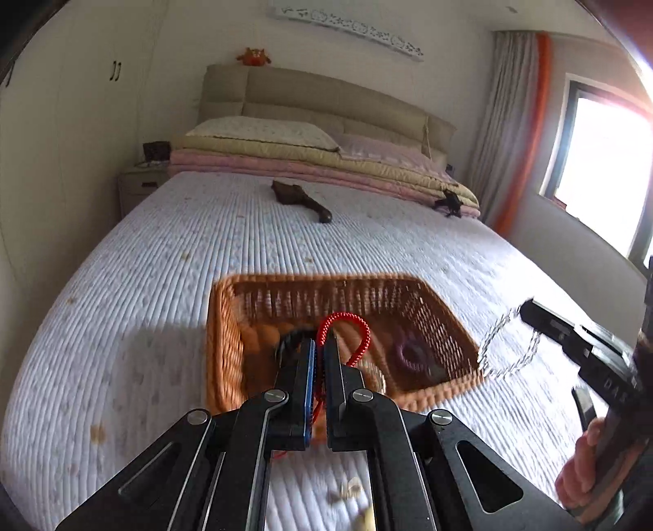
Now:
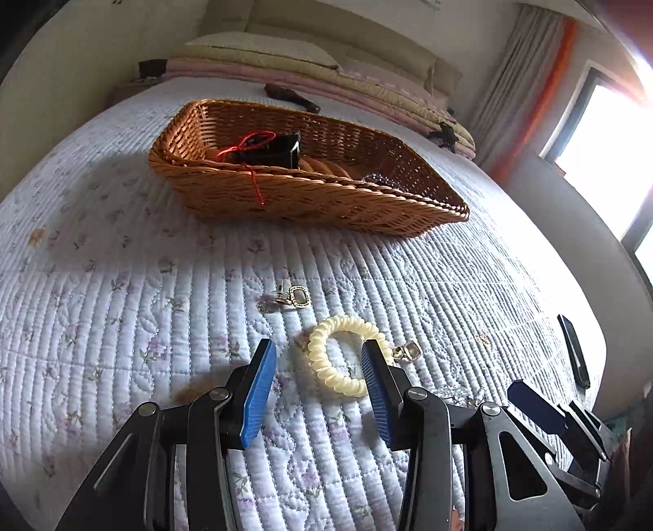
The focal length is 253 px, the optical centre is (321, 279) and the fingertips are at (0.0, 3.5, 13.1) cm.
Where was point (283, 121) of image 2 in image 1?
[311, 289]
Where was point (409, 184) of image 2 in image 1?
[433, 332]
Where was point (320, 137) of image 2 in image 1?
[347, 295]
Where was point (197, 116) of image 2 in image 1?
[226, 300]
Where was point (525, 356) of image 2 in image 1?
[533, 460]
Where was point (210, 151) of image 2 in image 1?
[244, 330]
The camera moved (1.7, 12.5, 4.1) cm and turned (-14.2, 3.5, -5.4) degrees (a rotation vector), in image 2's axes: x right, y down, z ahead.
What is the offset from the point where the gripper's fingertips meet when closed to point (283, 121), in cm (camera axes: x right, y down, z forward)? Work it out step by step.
Match in image 1: (311, 289)
Lens distortion: too large to triangulate
Depth ≈ 25.8 cm
Right of the camera ≈ -4.6 cm
Down from the camera ≈ -18.9 cm
From the fingertips = (right, down, depth) - fingertips = (-4.6, -18.9, 25.8) - (0.0, 3.5, 13.1) = (-4.6, -22.4, 12.7) cm
Would closing now pinch that exact spot? no
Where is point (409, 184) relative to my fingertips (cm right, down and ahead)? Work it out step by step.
Match in image 1: (433, 332)
Lens distortion: too large to triangulate
Depth ≈ 28.8 cm
Right of the camera ≈ 11.2 cm
Down from the camera ≈ -12.0 cm
From the fingertips = (right, down, depth) - fingertips = (11.2, -12.0, 28.8) - (0.0, 3.5, 13.1) = (11.2, -15.5, 15.7) cm
Would closing now pinch that exact spot? no
